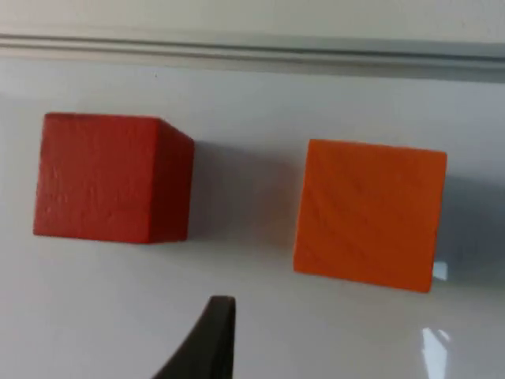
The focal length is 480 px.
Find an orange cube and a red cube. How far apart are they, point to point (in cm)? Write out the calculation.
Orange cube: at (368, 214), depth ≈ 17.3 cm
Red cube: at (110, 177), depth ≈ 19.5 cm
Offset across the image ≈ 10.0 cm
Depth offset = 19.5 - 17.3 = 2.2 cm
Straight-line distance = √(offset across the image² + depth offset²) = √(10.0² + 2.2²) = 10.2 cm
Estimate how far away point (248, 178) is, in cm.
23.7
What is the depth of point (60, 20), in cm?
26.4
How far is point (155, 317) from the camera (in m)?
0.24
